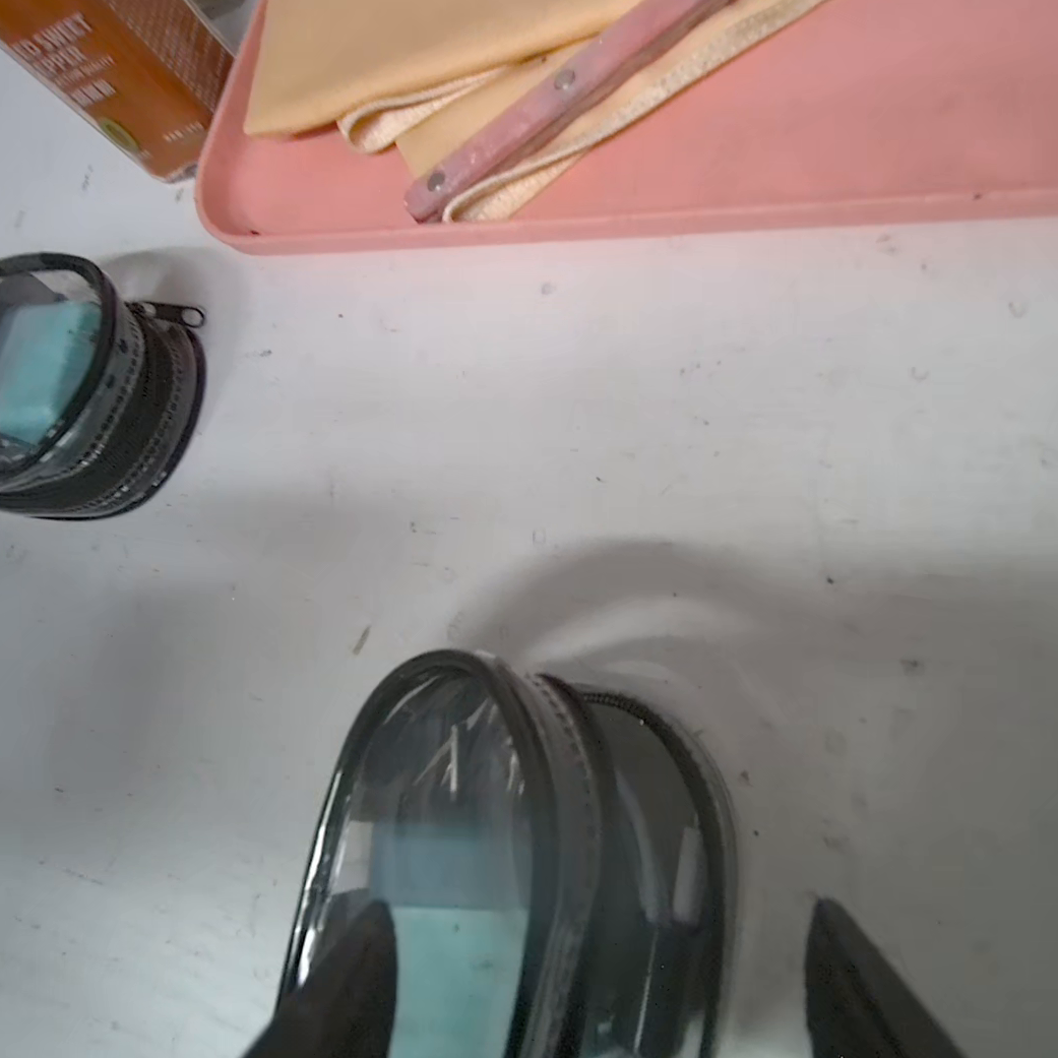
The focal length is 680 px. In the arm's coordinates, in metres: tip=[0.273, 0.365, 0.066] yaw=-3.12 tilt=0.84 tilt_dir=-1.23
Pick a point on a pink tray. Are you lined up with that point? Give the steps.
Pink tray: at (1009, 77)
Going straight down, the gripper lands at: (688, 888)
Offset right in the picture: about 0.086 m
Offset up in the picture: about 0.170 m
Picture right, in the arm's axes = (cos(yaw), sin(yaw)) = (cos(-3.12), sin(-3.12)) = (-1.000, -0.022)
Picture up, in the arm's axes = (-sin(yaw), cos(yaw)) = (0.022, -1.000)
Move = offset right * picture right + offset up * picture up = 0.086 * (-1.000, -0.022) + 0.170 * (0.022, -1.000) = (-0.082, -0.172) m
Goal = tip + move = (0.273, 0.365) + (-0.082, -0.172) = (0.191, 0.193) m
Distance to move = sqrt((-0.082)^2 + (-0.172)^2) = 0.191 m
Lined up (within 0.02 m)? 0.191 >= 0.02, so no
